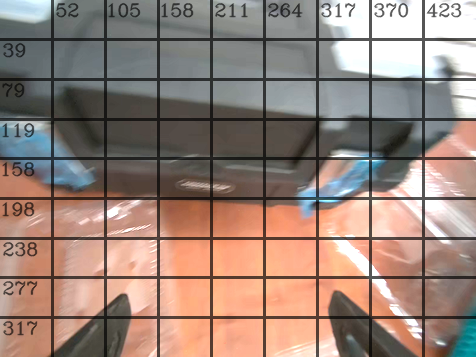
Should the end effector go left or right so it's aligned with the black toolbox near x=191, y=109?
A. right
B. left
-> B. left
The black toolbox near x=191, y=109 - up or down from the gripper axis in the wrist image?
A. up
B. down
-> A. up
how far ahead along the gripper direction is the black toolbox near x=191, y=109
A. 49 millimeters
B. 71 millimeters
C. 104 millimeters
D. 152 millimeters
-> B. 71 millimeters
